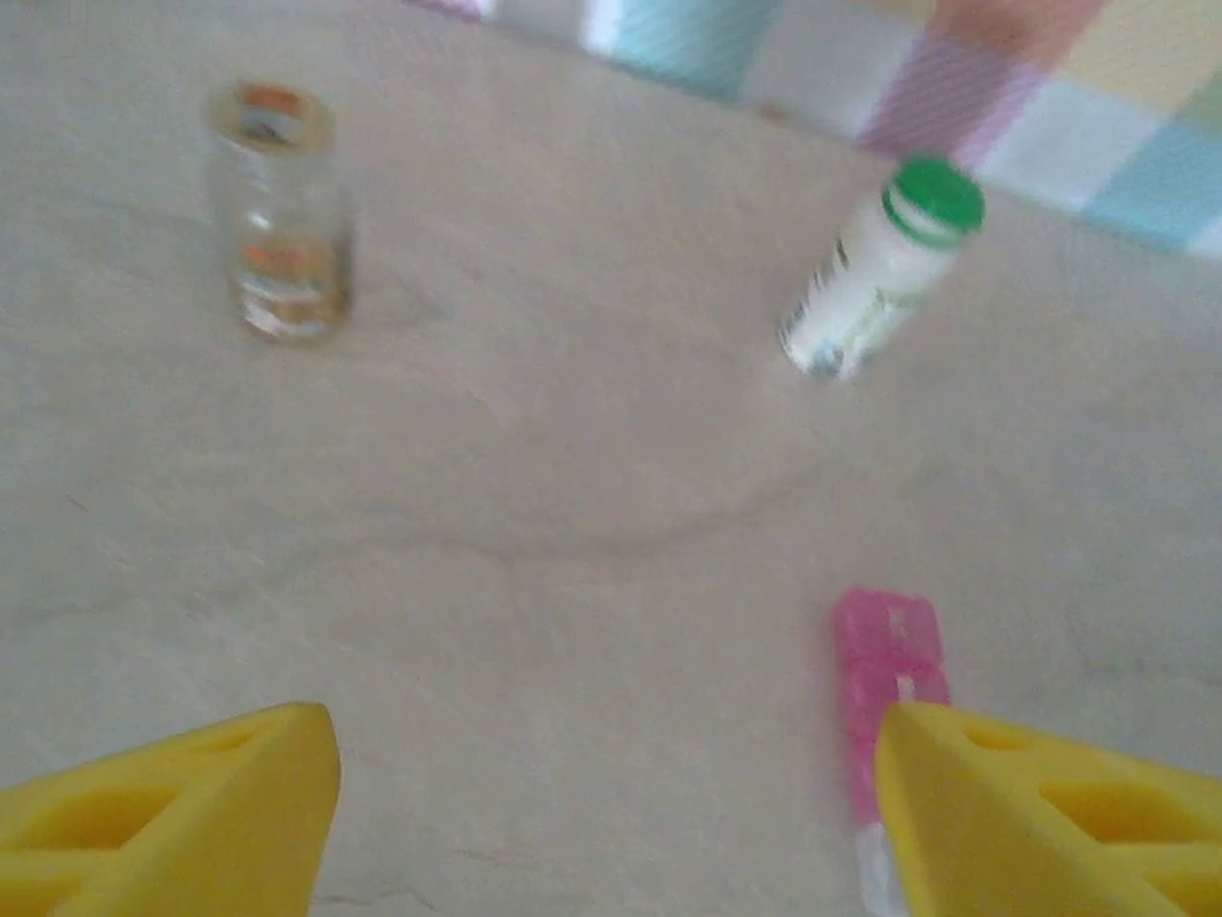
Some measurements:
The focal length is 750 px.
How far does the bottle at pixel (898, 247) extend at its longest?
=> Looks like 11.2 cm.
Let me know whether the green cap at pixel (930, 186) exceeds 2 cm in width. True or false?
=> true
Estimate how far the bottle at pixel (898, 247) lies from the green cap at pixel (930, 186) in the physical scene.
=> The distance is about 2.7 cm.
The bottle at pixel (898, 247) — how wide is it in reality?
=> The bottle at pixel (898, 247): about 4.7 cm.
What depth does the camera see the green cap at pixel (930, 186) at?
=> Depth: 30.8 cm.
